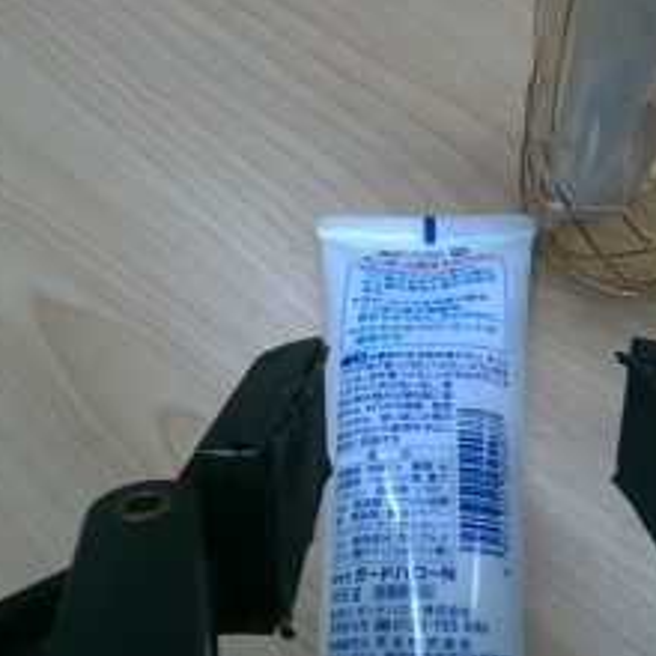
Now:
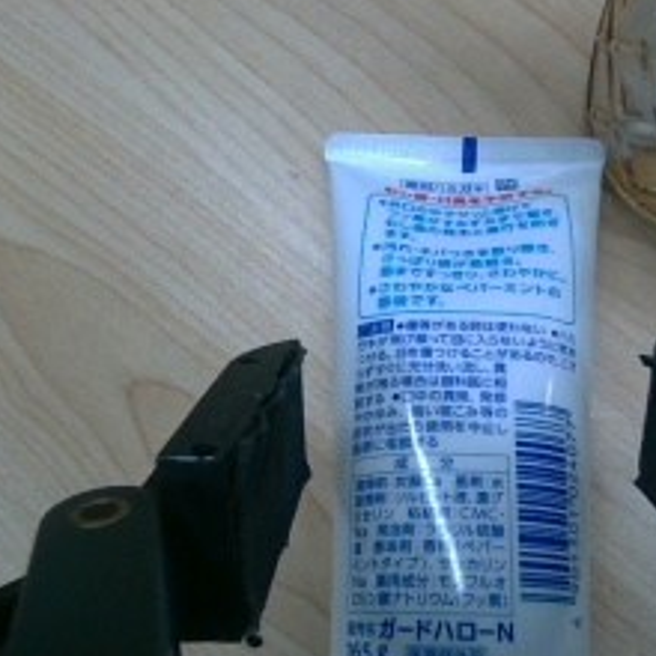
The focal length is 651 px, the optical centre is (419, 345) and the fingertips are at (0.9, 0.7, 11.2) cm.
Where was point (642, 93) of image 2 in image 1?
[551, 181]
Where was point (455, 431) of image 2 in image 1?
[413, 431]
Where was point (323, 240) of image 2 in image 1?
[316, 298]
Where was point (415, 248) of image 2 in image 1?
[386, 300]
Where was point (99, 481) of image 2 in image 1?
[137, 480]
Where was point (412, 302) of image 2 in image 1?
[382, 339]
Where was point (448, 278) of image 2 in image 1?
[410, 321]
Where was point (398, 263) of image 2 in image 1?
[371, 311]
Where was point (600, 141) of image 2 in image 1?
[532, 217]
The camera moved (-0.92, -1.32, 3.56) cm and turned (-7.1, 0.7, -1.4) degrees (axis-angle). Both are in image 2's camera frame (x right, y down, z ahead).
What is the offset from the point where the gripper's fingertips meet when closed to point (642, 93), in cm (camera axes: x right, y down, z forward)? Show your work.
Same point in image 1: (551, 181)
Lens distortion: small
With the camera's turn undone = (551, 181) rotated by (7.1, -0.7, 1.4) degrees = (553, 96)
Disparity in x = 553 − 642 = -89 px
Pixels from centre = 553 − 419 = 134 px
Depth = (focal length × move right − pixels from centre × move ahead) ÷ disparity = (651 × (-0.92) − 134 × 3.56) ÷ (-89) = (-598.92 − 477.04) ÷ (-89) = -1075.96 ÷ (-89) = 12.1 cm
Right of the camera = (x − centre x) × depth ÷ focal length = (642 − 419) × 12.1 ÷ 651 = 4.1 cm
Down from the camera = (y − centre y) × depth ÷ focal length = (93 − 345) × 12.1 ÷ 651 = -4.7 cm
From the fingertips = (right, down, depth) − fingertips = (4.1, -4.7, 12.1) − (0.9, 0.7, 11.2) = (3.2, -5.4, 0.9) cm
Is that point where the fingertips would close? no
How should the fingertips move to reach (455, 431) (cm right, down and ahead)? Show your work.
Same point in image 1: (413, 431)
Lens distortion: small
With the camera's turn undone = (413, 431) rotated by (7.1, -0.7, 1.4) degrees = (404, 350)
Disparity in y = 350 − 431 = -81 px
Pixels from centre = 350 − 345 = 5 px
Depth = (focal length × move down − pixels from centre × move ahead) ÷ disparity = (651 × (-1.32) − 5 × 3.56) ÷ (-81) = (-859.32 − 17.8) ÷ (-81) = -877.12 ÷ (-81) = 10.8 cm
Right of the camera = (x − centre x) × depth ÷ focal length = (455 − 419) × 10.8 ÷ 651 = 0.6 cm
Down from the camera = (y − centre y) × depth ÷ focal length = (431 − 345) × 10.8 ÷ 651 = 1.4 cm
From the fingertips = (right, down, depth) − fingertips = (0.6, 1.4, 10.8) − (0.9, 0.7, 11.2) = (-0.3, 0.7, -0.4) cm
Is that point where the fingertips would close? yes
